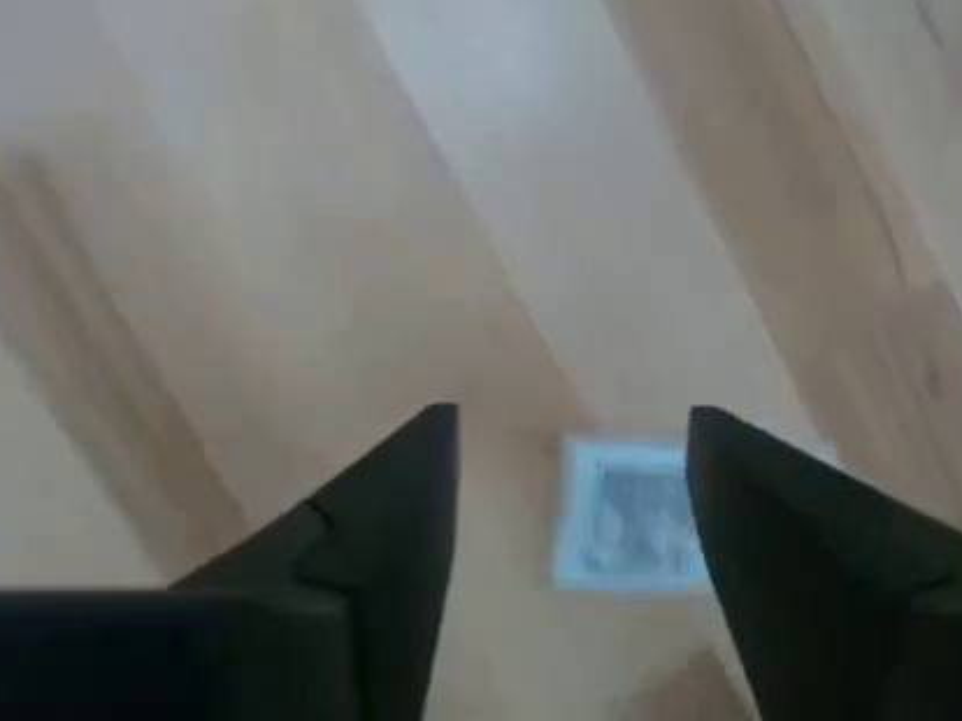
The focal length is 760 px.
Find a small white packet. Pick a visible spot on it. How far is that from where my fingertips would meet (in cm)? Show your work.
Where the fingertips would meet: pixel (576, 429), depth ≈ 10.9 cm
Small white packet: pixel (628, 550), depth ≈ 16.5 cm
Ahead = object depth − fingertip depth = 16.5 − 10.9 = 5.6 cm
Right of the fingertips ≈ 1.7 cm
Down from the fingertips ≈ 3.6 cm
Distance = √(ahead² + right² + down²) = √(5.6² + 1.7² + 3.6²) = 6.9 cm
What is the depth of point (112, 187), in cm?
14.7
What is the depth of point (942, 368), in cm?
17.4
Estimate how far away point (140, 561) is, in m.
0.151
